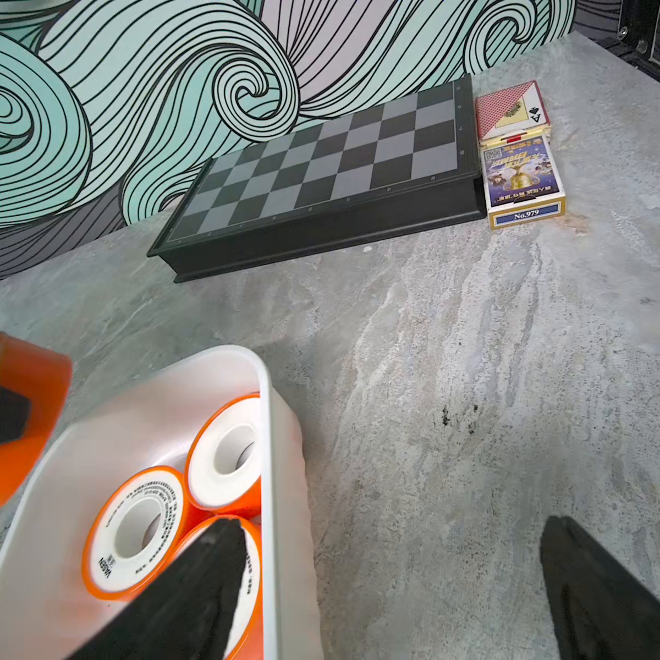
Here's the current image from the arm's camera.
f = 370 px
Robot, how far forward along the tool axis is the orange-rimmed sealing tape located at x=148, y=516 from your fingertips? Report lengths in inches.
3.7
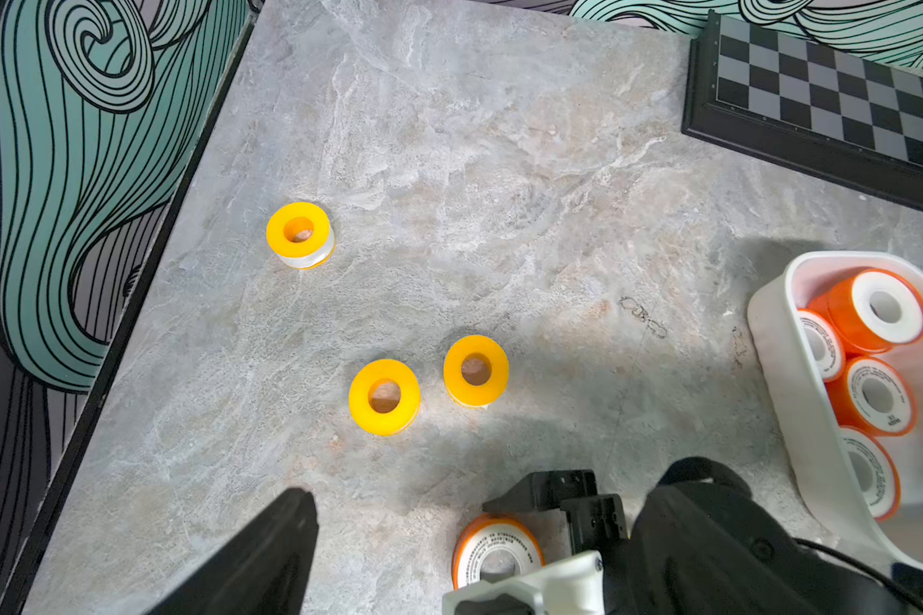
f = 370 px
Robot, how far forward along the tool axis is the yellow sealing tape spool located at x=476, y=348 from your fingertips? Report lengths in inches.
8.4
